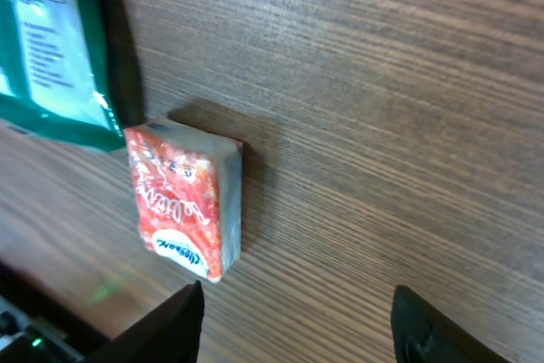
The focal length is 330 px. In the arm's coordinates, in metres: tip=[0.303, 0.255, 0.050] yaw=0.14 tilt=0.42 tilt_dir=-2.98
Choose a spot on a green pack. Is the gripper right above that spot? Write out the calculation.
Green pack: at (43, 90)
Where the gripper would land: (352, 207)
Gap right in the image: about -0.175 m
Gap up in the image: about 0.040 m
Image right, in the arm's axes = (cos(yaw), sin(yaw)) = (cos(0.14), sin(0.14)) = (0.990, 0.140)
Image up, in the arm's axes = (-sin(yaw), cos(yaw)) = (-0.140, 0.990)
Move = gap right * image right + gap up * image up = -0.175 * (0.990, 0.140) + 0.040 * (-0.140, 0.990) = (-0.179, 0.015) m
New position = tip + move = (0.303, 0.255) + (-0.179, 0.015) = (0.124, 0.270) m
Distance to move = sqrt((-0.179)^2 + 0.015^2) = 0.180 m
Lined up (within 0.02 m)? 0.180 >= 0.02, so no
